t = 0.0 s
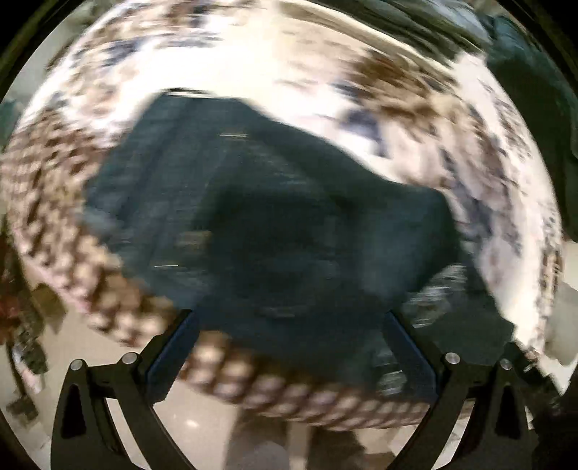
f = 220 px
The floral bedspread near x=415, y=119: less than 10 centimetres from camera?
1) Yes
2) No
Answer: 2)
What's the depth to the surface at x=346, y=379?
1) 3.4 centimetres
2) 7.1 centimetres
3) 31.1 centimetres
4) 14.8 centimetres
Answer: 4)
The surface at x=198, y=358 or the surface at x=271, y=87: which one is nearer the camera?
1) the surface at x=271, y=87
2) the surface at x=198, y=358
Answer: 2)
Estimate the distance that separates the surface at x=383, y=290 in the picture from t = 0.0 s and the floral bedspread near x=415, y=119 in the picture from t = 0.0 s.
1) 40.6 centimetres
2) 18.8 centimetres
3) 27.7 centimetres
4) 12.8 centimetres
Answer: 2)
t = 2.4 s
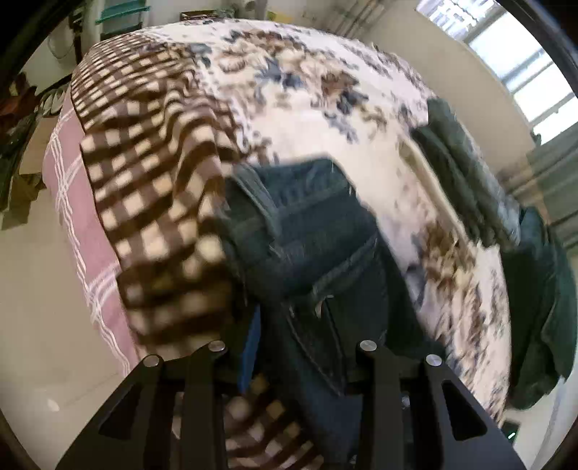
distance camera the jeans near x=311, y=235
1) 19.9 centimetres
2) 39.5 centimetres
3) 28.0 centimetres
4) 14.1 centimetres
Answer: 4)
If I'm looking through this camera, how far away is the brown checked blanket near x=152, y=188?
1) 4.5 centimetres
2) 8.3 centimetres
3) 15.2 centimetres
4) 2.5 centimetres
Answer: 3)
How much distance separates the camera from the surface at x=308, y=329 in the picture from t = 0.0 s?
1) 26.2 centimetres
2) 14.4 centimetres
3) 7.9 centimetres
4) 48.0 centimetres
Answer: 2)
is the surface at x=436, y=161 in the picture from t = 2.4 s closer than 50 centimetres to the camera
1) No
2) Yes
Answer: 2)
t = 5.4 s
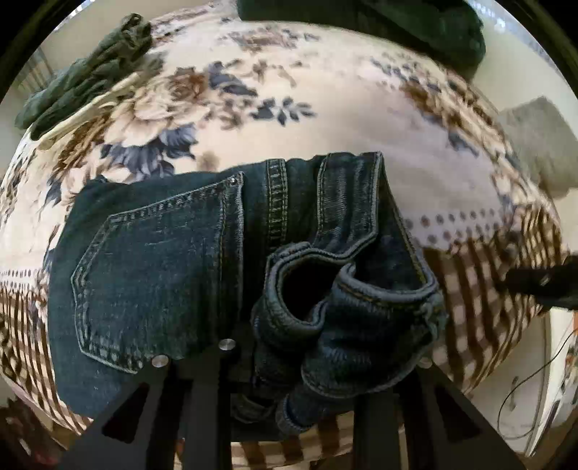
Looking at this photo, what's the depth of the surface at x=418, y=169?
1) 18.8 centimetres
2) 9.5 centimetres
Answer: 1)
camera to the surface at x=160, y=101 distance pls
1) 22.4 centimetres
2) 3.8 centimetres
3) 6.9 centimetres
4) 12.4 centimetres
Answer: 1)
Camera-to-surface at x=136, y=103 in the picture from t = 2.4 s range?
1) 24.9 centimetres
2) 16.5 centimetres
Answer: 2)
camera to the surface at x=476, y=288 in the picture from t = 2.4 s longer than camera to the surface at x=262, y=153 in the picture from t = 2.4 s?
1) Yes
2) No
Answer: 1)
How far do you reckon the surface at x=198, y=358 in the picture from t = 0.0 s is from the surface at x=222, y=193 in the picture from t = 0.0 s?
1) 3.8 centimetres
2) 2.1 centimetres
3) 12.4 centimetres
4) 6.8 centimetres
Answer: 3)
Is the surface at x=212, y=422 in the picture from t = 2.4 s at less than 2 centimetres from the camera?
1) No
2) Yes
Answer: 1)
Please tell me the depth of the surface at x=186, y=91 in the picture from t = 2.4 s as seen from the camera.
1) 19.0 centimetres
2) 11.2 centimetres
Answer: 1)
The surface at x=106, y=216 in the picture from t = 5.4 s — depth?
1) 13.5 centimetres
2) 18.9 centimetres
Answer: 1)
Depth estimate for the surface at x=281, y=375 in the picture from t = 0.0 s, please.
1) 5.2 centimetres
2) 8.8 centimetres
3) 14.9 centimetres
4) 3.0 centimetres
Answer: 3)
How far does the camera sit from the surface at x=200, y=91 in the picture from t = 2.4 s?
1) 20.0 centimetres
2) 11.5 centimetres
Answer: 1)
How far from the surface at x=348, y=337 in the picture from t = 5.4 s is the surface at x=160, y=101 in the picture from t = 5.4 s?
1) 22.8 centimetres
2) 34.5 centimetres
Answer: 2)
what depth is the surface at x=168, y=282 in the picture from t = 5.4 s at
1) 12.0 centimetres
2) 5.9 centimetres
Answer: 1)
